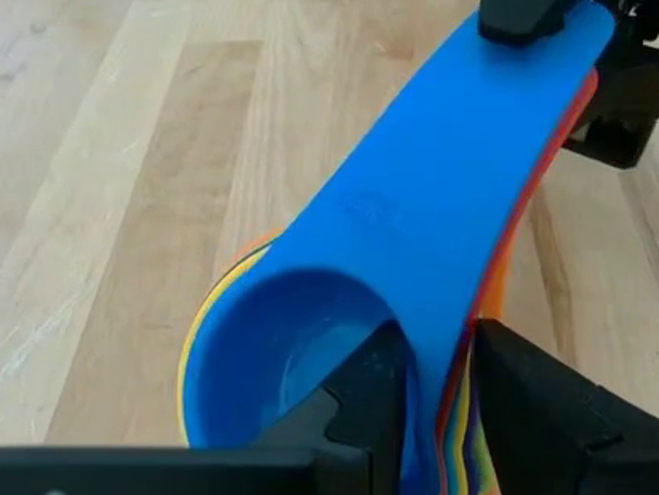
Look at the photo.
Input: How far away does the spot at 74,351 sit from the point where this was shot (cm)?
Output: 21.0 centimeters.
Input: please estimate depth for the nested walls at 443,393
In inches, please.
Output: 3.5 inches.
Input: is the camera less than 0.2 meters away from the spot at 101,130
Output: No.
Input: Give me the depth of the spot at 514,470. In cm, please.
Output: 7.6 centimeters.
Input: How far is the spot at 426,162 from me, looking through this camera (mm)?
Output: 103 millimeters.
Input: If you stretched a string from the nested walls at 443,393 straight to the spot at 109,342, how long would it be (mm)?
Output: 162 millimeters.
